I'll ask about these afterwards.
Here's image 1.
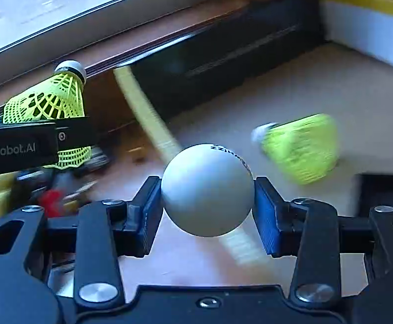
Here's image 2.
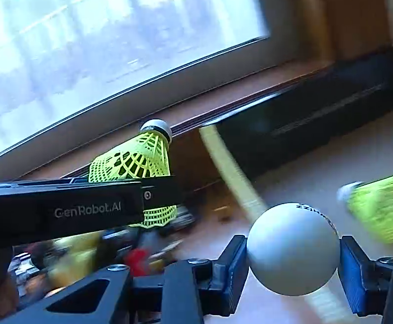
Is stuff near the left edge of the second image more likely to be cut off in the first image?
yes
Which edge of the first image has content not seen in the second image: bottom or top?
bottom
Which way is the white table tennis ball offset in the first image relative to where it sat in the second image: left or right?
left
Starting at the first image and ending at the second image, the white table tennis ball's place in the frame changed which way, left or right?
right
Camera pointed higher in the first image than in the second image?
no
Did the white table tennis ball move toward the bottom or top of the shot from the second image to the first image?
top
